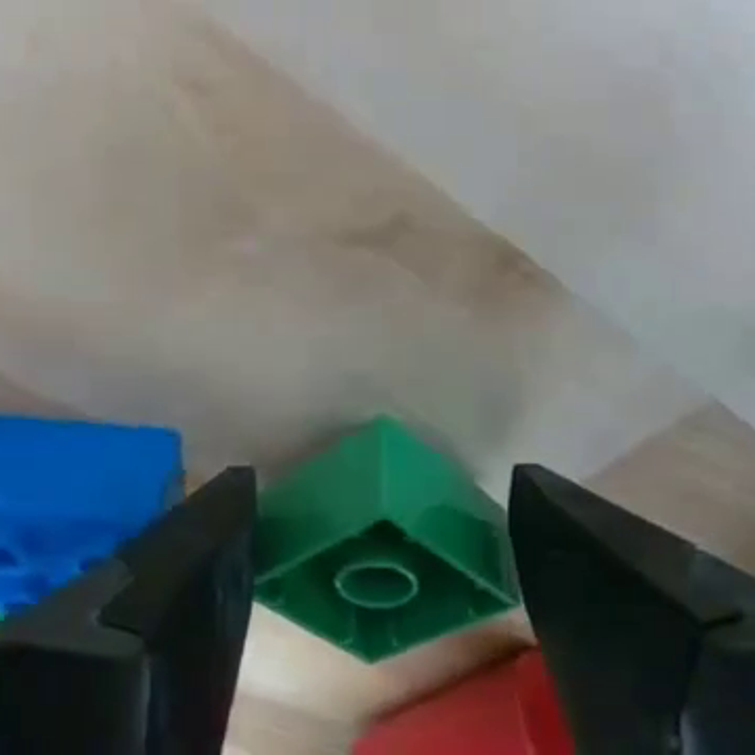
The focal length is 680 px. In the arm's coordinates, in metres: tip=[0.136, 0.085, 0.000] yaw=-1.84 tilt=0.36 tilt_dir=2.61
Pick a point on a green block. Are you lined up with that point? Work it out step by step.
Green block: pixel (382, 546)
Where the gripper would land: (378, 498)
Offset right in the image ~ 0.002 m
Offset up in the image ~ -0.006 m
Image right, in the arm's axes = (cos(yaw), sin(yaw)) = (cos(-1.84), sin(-1.84)) = (-0.266, -0.964)
Image up, in the arm's axes = (-sin(yaw), cos(yaw)) = (0.964, -0.266)
Move = offset right * image right + offset up * image up = 0.002 * (-0.266, -0.964) + (-0.006) * (0.964, -0.266) = (-0.006, 0.000) m
New position = tip + move = (0.136, 0.085) + (-0.006, 0.000) = (0.130, 0.085) m
Length of the move = sqrt((-0.006)**2 + 0.000**2) = 0.006 m
Lined up (within 0.02 m)? 0.006 < 0.02, so yes
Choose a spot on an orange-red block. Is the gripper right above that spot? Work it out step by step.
Orange-red block: pixel (489, 716)
Where the gripper would land: (378, 498)
Offset right in the image ~ 0.030 m
Offset up in the image ~ -0.070 m
Image right, in the arm's axes = (cos(yaw), sin(yaw)) = (cos(-1.84), sin(-1.84)) = (-0.266, -0.964)
Image up, in the arm's axes = (-sin(yaw), cos(yaw)) = (0.964, -0.266)
Move = offset right * image right + offset up * image up = 0.030 * (-0.266, -0.964) + (-0.070) * (0.964, -0.266) = (-0.075, -0.010) m
New position = tip + move = (0.136, 0.085) + (-0.075, -0.010) = (0.061, 0.075) m
Length of the move = sqrt((-0.075)**2 + (-0.010)**2) = 0.076 m
Lined up (within 0.02 m)? 0.076 >= 0.02, so no
